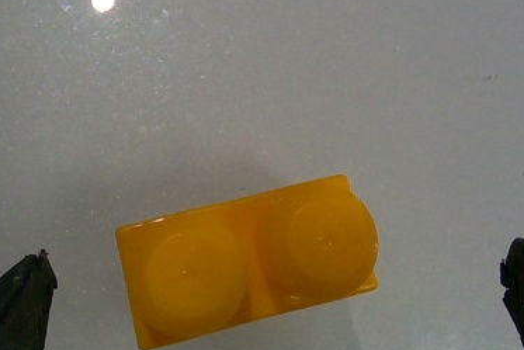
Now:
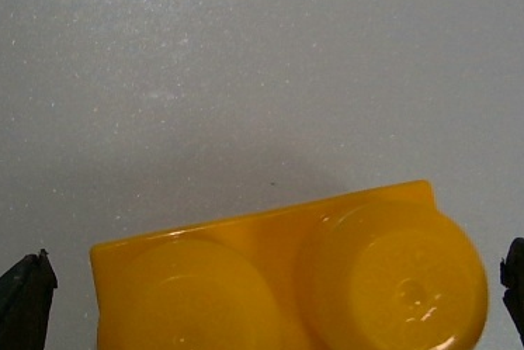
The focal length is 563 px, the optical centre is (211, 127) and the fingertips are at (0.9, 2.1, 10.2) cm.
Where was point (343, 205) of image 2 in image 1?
[287, 193]
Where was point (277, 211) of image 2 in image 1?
[242, 199]
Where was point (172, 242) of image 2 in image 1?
[173, 216]
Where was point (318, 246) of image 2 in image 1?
[270, 219]
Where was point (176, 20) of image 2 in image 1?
[164, 69]
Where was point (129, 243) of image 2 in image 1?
[143, 225]
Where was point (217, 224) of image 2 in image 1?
[201, 209]
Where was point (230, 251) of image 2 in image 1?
[212, 223]
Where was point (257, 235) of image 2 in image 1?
[230, 214]
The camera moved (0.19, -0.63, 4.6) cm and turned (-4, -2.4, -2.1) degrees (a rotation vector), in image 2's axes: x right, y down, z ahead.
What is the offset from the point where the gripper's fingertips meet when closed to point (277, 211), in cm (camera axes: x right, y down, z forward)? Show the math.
In image 1: (242, 199)
Lens distortion: small
With the camera's turn undone = (242, 199) rotated by (4, 2.4, 2.1) degrees = (264, 161)
Parallax in y = 161 - 211 = -50 px
Pixels from centre = 161 - 127 = 34 px
Depth = (focal length × move down - pixels from centre × move ahead) / parallax = (563 × (-0.63) - 34 × 4.6) / (-50) = (-354.69 - 156.4) / (-50) = -511.09 / (-50) = 10.2 cm
Right of the camera = (x - centre x) × depth / focal length = (277 - 211) × 10.2 / 563 = 1.2 cm
Down from the camera = (y - centre y) × depth / focal length = (211 - 127) × 10.2 / 563 = 1.5 cm
Offset = (right, down, depth) - fingertips = (1.2, 1.5, 10.2) - (0.9, 2.1, 10.2) = (0.3, -0.6, 0.0) cm
Between the fingers? yes
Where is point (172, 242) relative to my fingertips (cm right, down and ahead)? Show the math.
In image 1: (173, 216)
Lens distortion: small
With the camera's turn undone = (173, 216) rotated by (4, 2.4, 2.1) degrees = (194, 175)
Parallax in y = 175 - 242 = -67 px
Pixels from centre = 175 - 127 = 48 px
Depth = (focal length × move down - pixels from centre × move ahead) / parallax = (563 × (-0.63) - 48 × 4.6) / (-67) = (-354.69 - 220.8) / (-67) = -575.49 / (-67) = 8.6 cm
Right of the camera = (x - centre x) × depth / focal length = (172 - 211) × 8.6 / 563 = -0.6 cm
Down from the camera = (y - centre y) × depth / focal length = (242 - 127) × 8.6 / 563 = 1.8 cm
Offset = (right, down, depth) - fingertips = (-0.6, 1.8, 8.6) - (0.9, 2.1, 10.2) = (-1.5, -0.3, -1.6) cm
Between the fingers? maybe
